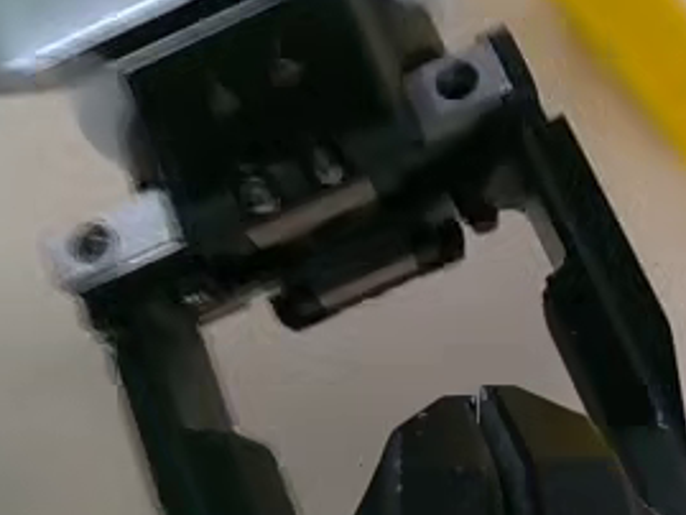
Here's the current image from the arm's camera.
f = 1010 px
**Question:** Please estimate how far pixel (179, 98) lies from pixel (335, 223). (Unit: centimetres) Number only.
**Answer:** 2.9

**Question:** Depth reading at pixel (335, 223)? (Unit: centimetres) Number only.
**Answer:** 14.6

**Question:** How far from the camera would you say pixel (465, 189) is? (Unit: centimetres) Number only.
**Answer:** 15.3

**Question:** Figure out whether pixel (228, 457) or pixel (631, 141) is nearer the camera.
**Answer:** pixel (228, 457)

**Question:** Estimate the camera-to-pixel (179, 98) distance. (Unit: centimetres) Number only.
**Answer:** 13.1

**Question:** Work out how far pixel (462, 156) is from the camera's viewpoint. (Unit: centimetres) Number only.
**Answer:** 14.6

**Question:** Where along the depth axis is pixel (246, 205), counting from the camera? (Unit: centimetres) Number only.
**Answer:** 13.8

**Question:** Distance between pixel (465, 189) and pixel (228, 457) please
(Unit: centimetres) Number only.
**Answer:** 5.3

